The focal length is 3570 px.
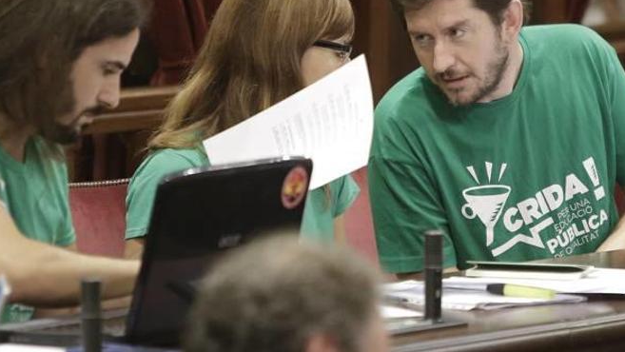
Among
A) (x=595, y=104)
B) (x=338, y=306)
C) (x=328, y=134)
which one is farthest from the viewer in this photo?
(x=595, y=104)

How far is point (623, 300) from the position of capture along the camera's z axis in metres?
6.42

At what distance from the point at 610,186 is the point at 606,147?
0.09m

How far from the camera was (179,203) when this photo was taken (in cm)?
529

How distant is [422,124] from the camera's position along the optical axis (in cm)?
789

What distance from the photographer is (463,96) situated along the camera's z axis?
7.79 metres

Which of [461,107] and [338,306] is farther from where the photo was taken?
[461,107]

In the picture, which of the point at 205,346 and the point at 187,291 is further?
the point at 187,291

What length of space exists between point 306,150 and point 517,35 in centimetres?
142

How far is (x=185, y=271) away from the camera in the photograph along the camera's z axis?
17.9 ft

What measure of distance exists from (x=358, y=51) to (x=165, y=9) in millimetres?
1027

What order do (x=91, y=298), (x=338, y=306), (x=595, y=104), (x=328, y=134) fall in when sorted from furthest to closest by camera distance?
(x=595, y=104) → (x=328, y=134) → (x=91, y=298) → (x=338, y=306)

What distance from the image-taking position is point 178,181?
5.26 metres

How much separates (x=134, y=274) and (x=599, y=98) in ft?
8.04

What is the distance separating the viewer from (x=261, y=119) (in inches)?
258

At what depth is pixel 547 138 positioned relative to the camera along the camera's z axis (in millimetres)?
8008

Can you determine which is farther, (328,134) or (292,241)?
(328,134)

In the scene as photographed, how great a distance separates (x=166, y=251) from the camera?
17.6ft

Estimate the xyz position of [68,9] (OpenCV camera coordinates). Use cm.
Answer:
(-41, -28, 607)

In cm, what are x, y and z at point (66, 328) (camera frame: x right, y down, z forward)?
(-40, 25, 587)

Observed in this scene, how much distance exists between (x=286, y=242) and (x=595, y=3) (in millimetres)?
9514

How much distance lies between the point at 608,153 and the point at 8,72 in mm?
2390

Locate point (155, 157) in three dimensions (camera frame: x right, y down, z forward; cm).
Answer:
(-30, -4, 689)
